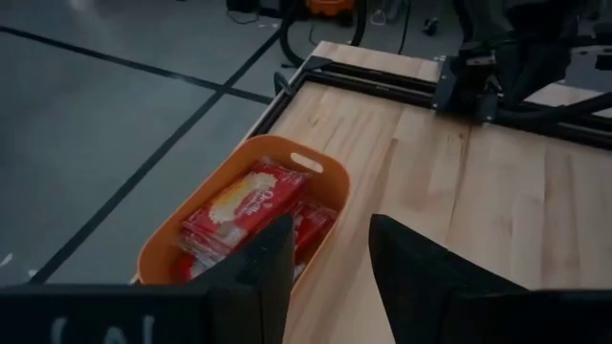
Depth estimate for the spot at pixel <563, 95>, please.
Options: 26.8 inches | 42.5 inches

26.8 inches

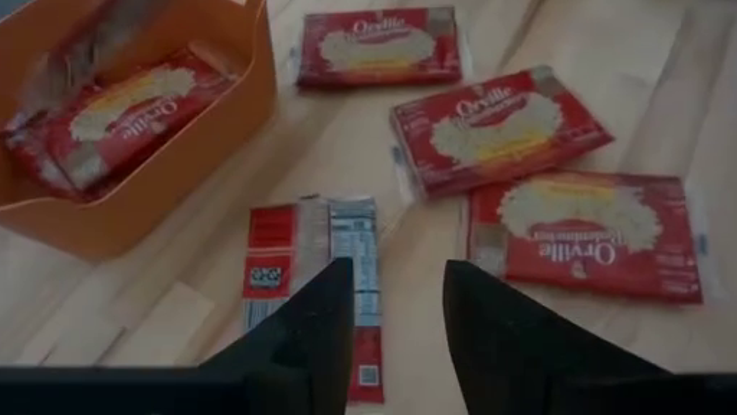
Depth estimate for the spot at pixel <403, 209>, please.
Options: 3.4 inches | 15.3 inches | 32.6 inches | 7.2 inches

15.3 inches

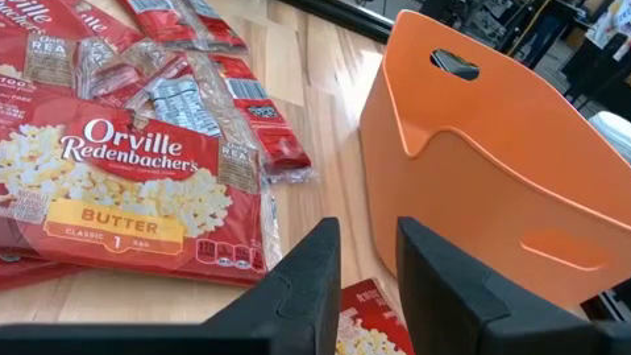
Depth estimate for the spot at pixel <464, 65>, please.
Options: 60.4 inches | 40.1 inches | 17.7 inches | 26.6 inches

17.7 inches

